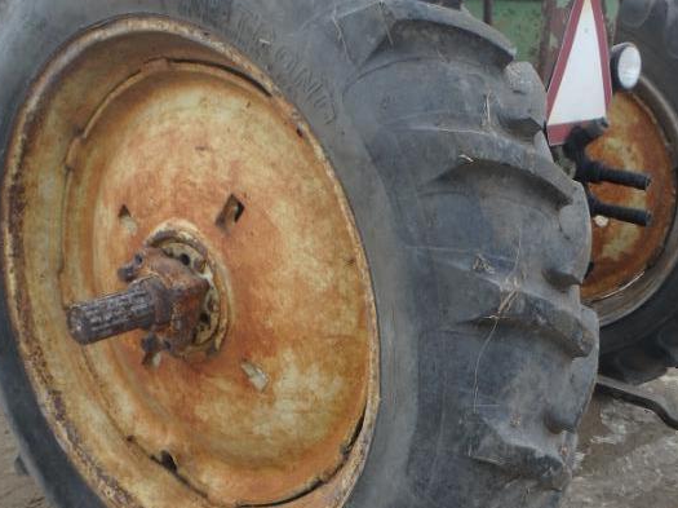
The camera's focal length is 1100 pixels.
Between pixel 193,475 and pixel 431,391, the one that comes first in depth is pixel 431,391.
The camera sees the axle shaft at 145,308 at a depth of 1.75 m.
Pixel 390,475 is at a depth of 1.48 m.
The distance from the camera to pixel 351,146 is 1.43 m.
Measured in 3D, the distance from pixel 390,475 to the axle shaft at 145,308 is 0.50 m.
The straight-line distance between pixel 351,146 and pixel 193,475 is 0.82 m.
